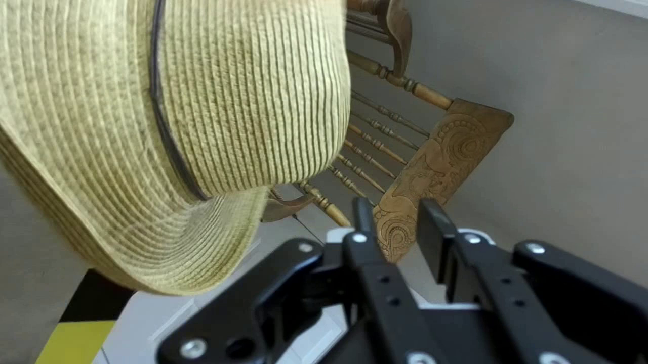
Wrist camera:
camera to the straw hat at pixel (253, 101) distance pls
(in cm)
Approximately 19.8 centimeters
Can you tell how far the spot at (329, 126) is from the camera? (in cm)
Approximately 22.3 centimeters
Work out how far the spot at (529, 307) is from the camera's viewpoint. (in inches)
Approximately 3.4 inches
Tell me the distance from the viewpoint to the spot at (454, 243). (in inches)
Approximately 5.2 inches
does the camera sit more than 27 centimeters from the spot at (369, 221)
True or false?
False
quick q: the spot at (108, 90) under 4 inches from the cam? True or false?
False
